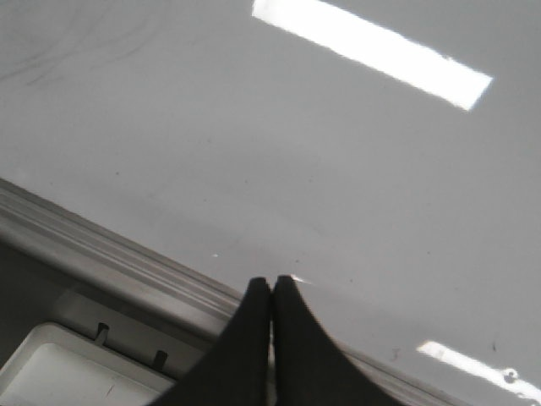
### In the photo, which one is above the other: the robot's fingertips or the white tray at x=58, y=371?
the robot's fingertips

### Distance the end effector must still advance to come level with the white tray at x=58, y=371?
around 4.6 inches

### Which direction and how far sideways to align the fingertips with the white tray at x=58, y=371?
5.5 inches left

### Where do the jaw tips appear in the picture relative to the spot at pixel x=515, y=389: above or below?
above

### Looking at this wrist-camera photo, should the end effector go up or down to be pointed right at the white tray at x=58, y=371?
down

